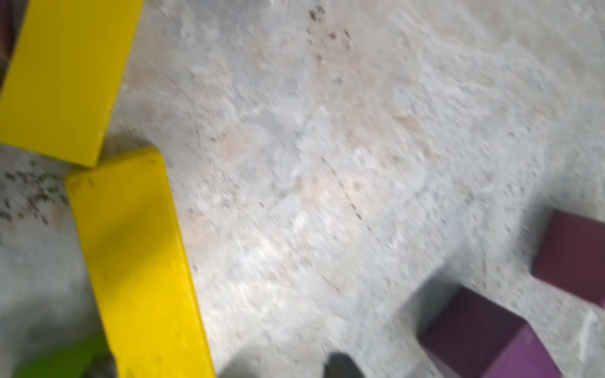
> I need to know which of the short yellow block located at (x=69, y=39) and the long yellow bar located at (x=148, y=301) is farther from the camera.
the long yellow bar
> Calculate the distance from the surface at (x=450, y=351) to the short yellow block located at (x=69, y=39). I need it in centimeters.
~16.9 cm
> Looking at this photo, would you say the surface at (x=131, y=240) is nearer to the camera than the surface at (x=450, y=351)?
yes
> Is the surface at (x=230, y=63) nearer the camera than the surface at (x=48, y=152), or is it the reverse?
the surface at (x=48, y=152)
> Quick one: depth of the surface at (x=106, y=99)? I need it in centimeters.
~12.3 cm
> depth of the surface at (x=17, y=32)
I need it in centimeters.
~12.0 cm
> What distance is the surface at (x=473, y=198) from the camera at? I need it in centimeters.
~20.7 cm
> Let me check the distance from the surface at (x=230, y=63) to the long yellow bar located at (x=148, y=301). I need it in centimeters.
~7.6 cm
